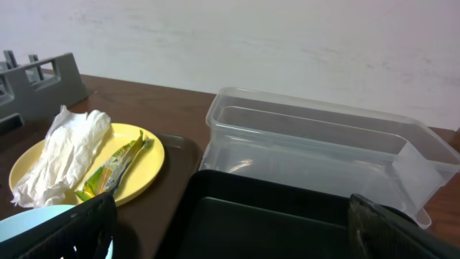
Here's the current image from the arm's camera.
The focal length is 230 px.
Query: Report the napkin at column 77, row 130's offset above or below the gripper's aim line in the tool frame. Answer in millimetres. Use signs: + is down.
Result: 78
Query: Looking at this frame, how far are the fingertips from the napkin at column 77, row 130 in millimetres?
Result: 345
